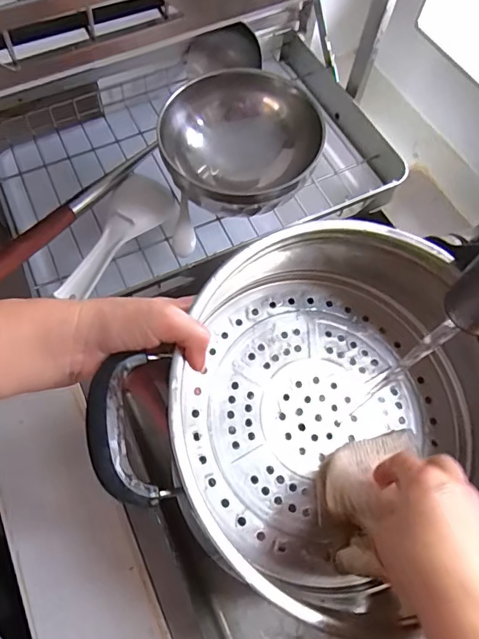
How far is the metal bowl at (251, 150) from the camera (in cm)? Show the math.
Opposite edges: (156, 139), (325, 139)
Physical span ≈ 16.3 cm
Span in pixels = 325 − 156 = 169 px
Focal length ≈ 490 px
Distance from the camera = focal length × physical span / span in pixels = 490 × 16.3 / 169 = 47.3 cm
